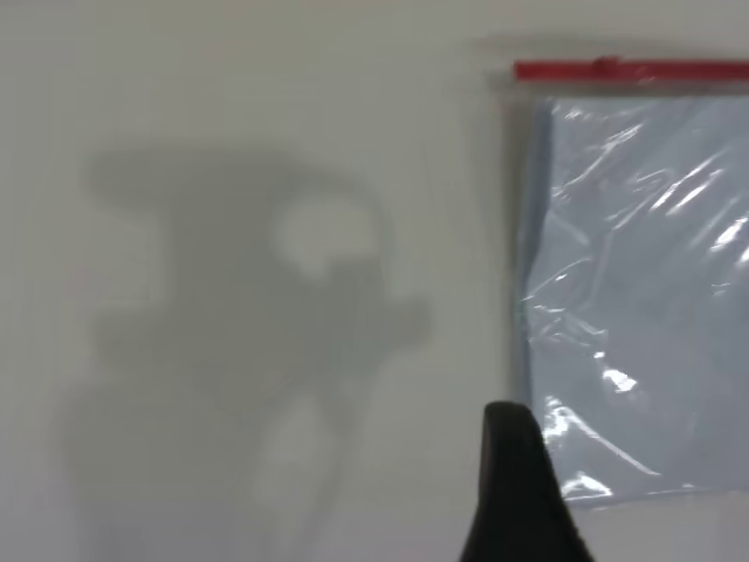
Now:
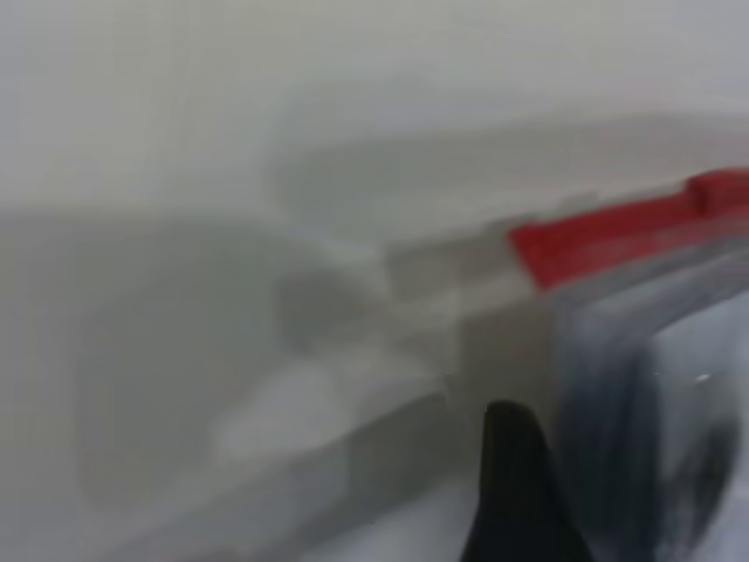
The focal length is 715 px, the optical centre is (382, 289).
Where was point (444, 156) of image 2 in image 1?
[519, 52]
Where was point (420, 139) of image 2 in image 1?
[510, 44]
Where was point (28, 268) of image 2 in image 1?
[364, 75]
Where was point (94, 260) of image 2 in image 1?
[383, 75]
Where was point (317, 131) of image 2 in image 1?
[467, 37]
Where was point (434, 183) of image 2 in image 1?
[513, 63]
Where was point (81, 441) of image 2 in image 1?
[372, 133]
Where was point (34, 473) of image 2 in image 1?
[357, 140]
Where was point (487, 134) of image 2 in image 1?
[543, 45]
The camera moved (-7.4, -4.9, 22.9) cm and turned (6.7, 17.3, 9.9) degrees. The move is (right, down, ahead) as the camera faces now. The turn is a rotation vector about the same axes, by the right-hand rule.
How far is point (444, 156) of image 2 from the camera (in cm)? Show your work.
Same point in image 1: (519, 52)
Lens distortion: small
Without the rotation = (519, 52) rotated by (-6.7, -17.3, -9.9) degrees = (267, 142)
Disparity in x = 267 - 444 = -177 px
Pixels from centre = 267 - 382 = -115 px
Depth = (focal length * move right - pixels from centre * move ahead) / disparity = (715 * (-7.4) - (-115) * 22.9) / (-177) = (-5291 - (-2633.5)) / (-177) = -2657.5 / (-177) = 15.0 cm
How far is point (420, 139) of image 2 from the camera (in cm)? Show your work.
Same point in image 1: (510, 44)
Lens distortion: small
Without the rotation = (510, 44) rotated by (-6.7, -17.3, -9.9) degrees = (257, 135)
Disparity in x = 257 - 420 = -163 px
Pixels from centre = 257 - 382 = -125 px
Depth = (focal length * move right - pixels from centre * move ahead) / disparity = (715 * (-7.4) - (-125) * 22.9) / (-163) = (-5291 - (-2862.5)) / (-163) = -2428.5 / (-163) = 14.9 cm
